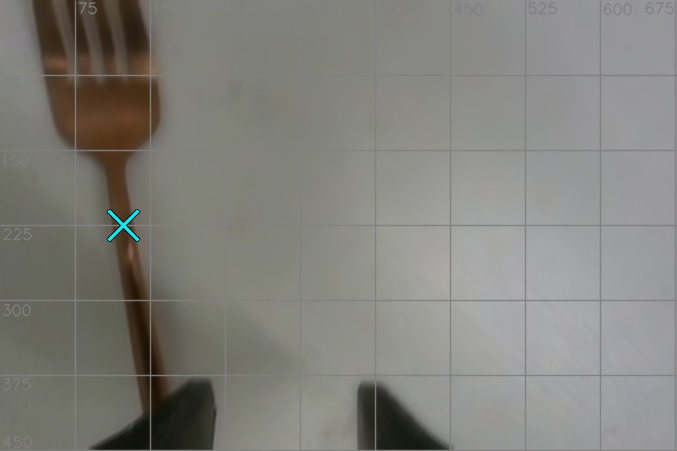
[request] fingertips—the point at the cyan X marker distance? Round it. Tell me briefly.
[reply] 0.06 m in a straight line.
